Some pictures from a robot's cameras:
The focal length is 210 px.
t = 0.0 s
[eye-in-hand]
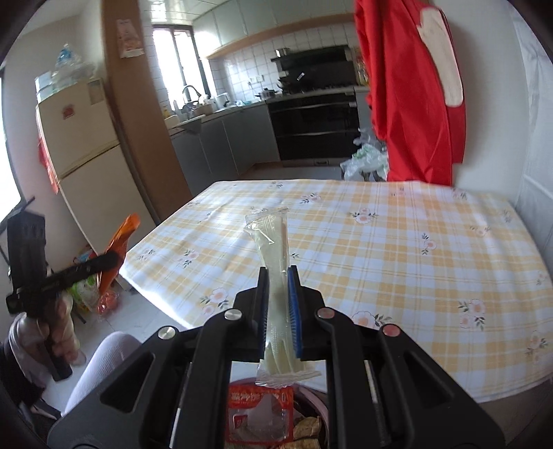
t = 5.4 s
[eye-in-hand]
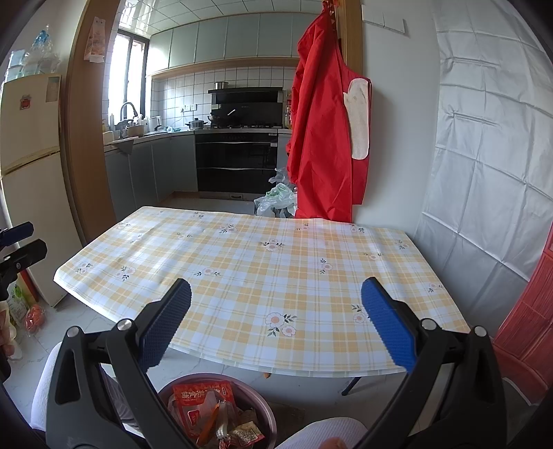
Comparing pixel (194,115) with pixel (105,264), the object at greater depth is pixel (194,115).
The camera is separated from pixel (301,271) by 21.7 inches.
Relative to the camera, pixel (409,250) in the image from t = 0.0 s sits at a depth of 14.6 inches.
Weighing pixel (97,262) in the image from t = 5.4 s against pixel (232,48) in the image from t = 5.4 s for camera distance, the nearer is pixel (97,262) in the image from t = 5.4 s.
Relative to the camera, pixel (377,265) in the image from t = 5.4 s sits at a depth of 22.6 inches.
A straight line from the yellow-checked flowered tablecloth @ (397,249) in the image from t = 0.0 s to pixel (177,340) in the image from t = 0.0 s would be 16.8 inches long.
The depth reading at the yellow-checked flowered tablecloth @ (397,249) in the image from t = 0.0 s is 15.1 inches.
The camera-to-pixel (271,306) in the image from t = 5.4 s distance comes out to 17.2 inches.
